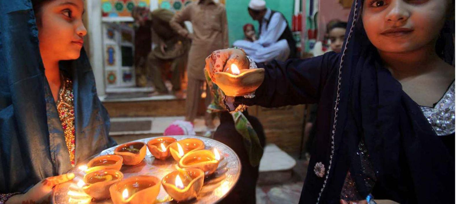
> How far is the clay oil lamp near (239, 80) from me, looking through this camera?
23 inches
